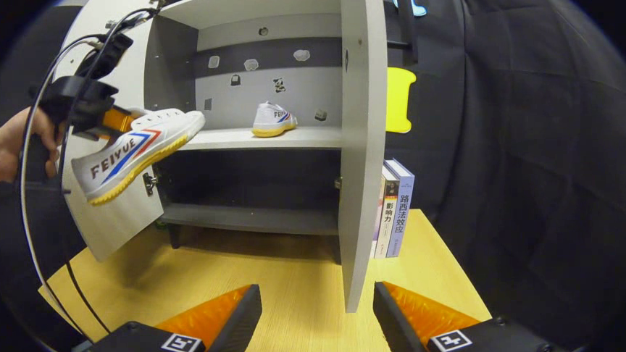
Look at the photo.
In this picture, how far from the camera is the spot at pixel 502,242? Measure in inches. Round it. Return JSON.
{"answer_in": 26}

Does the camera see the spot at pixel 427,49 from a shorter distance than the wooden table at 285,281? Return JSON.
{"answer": false}

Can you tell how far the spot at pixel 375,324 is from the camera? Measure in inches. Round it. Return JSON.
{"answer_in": 13}

